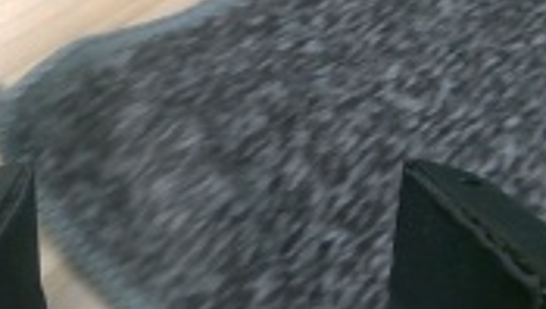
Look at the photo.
1. Which sits further from the lens, point x=207, y=182 or point x=385, y=23?
Point x=385, y=23
2. Which sits further from the lens, point x=7, y=254 or point x=516, y=191?
Point x=516, y=191
3. Distance of point x=316, y=113 from the lens? Roughly is fine. Don't use digits.
Fourteen centimetres
4. Depth estimate for point x=148, y=67, please. Roughly is fine. Don't use digits.
Fourteen centimetres
